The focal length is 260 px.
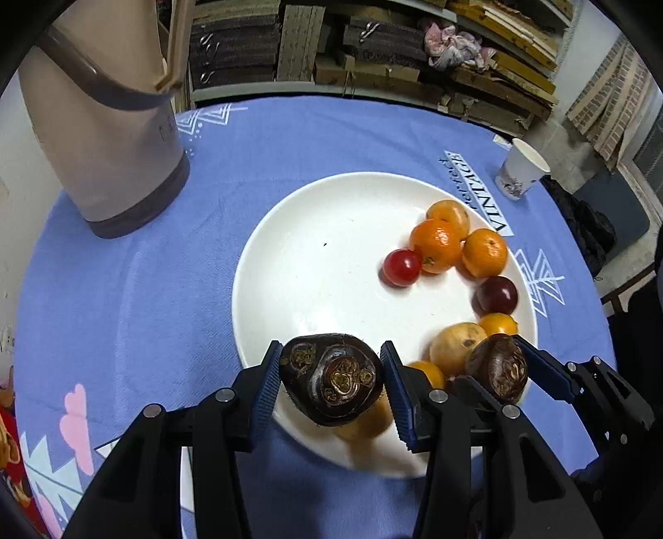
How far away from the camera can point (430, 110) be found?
39.64 inches

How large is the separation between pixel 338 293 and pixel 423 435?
146 millimetres

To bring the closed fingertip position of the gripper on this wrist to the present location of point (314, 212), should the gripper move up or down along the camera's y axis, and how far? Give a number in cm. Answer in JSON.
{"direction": "up", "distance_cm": 9.6}

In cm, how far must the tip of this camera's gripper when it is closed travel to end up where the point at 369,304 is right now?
7.9

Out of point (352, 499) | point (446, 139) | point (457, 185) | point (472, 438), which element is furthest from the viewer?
point (446, 139)

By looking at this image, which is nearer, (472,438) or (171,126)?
(472,438)

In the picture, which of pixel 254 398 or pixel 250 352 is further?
pixel 250 352

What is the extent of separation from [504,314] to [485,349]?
79 mm

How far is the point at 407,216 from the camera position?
0.808ft

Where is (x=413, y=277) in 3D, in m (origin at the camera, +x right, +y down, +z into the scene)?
(0.064, -0.004, 0.196)

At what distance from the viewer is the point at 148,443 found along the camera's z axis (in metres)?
0.049

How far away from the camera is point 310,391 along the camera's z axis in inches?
3.85

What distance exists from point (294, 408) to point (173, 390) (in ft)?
0.331

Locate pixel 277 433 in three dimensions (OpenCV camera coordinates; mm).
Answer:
(-38, 105, 152)

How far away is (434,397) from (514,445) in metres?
0.034

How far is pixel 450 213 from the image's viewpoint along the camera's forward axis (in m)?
0.210

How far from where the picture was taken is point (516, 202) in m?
0.320

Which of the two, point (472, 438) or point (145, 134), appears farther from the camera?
point (145, 134)

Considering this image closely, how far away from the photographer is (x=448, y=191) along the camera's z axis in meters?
0.295

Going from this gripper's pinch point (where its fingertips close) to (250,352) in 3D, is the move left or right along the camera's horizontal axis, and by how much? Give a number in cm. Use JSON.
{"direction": "left", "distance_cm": 5.0}

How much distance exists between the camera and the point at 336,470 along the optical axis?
144 mm

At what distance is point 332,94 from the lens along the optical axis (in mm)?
942

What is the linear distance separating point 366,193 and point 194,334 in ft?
0.655

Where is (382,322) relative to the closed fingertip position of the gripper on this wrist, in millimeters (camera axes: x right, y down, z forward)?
(39, -3, 66)

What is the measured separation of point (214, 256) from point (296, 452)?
0.173 meters

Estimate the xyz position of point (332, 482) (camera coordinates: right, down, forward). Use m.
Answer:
(-0.001, 0.141, 0.139)

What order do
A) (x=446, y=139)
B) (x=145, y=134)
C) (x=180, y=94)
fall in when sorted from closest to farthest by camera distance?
(x=145, y=134), (x=446, y=139), (x=180, y=94)
